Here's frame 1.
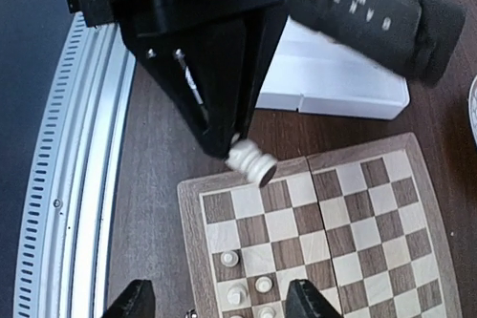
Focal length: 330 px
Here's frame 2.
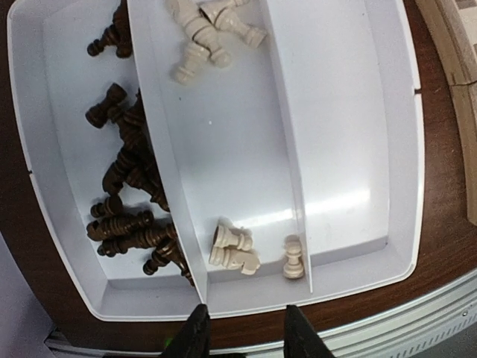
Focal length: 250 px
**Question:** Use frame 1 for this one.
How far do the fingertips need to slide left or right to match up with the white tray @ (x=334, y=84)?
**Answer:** 152 mm to the right

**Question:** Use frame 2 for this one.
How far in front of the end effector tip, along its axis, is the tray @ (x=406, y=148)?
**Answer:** 79 mm

